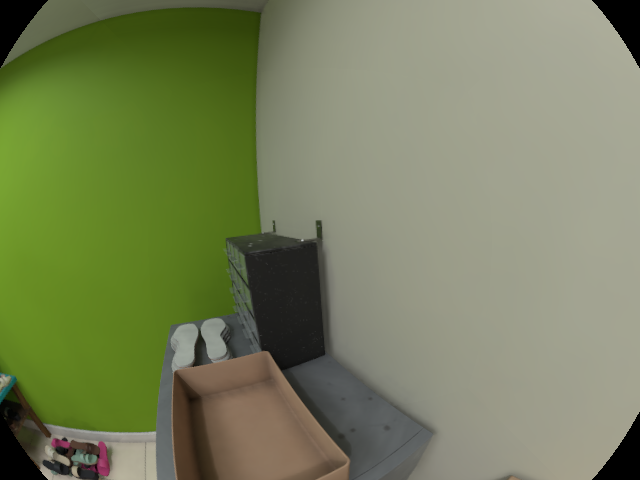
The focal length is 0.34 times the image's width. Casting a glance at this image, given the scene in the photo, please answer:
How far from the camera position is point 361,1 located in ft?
0.81

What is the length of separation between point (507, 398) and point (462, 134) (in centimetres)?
33.5

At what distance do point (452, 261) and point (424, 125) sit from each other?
17.9 centimetres

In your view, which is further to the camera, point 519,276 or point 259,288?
point 259,288

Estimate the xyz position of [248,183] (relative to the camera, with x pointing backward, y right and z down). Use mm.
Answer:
(-936, -325, -257)

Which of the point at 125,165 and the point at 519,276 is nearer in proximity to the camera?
the point at 519,276

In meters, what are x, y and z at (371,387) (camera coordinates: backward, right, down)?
(-0.401, 0.115, 0.328)

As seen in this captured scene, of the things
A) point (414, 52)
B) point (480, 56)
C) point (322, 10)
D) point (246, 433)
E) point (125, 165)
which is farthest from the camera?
point (125, 165)

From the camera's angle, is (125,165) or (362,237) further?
(125,165)

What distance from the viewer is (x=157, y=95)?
2.141 ft

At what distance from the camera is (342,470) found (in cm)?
15.1

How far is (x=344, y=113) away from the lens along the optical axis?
14.66 inches

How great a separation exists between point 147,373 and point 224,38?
1.80 metres

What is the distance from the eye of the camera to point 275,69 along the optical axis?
2.143ft

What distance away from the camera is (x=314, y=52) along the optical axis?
419 mm

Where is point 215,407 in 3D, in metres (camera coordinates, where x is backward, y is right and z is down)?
(-0.317, -0.213, 0.341)

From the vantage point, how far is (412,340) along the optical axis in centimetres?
30.1

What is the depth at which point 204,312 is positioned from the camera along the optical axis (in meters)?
0.87

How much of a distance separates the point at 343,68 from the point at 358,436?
68.4cm

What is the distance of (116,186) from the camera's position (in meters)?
0.62

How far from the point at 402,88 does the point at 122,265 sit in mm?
1107

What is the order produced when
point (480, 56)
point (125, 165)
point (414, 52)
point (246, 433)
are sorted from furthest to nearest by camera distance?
point (125, 165) → point (246, 433) → point (414, 52) → point (480, 56)

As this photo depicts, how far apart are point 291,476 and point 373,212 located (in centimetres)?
44.6
